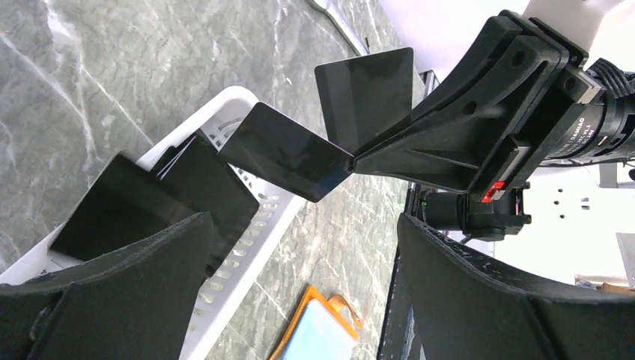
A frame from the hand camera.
<question>How long is a straight line from the fingertips to the white basket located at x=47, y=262? Round it.</question>
<answer>The white basket is 5 inches away.</answer>
<question>which way to nudge the arm for the wrench, left or right</question>
<answer>Right.</answer>
